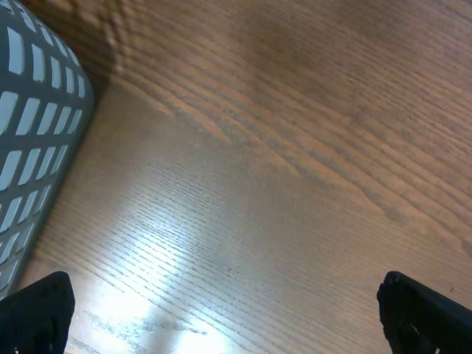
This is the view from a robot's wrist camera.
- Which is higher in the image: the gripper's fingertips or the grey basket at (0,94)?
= the grey basket at (0,94)
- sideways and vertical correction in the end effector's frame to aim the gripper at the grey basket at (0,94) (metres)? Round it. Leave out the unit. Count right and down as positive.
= (-0.11, -0.04)
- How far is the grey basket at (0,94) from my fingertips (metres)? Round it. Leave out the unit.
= 0.14
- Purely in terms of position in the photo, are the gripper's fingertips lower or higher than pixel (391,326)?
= higher
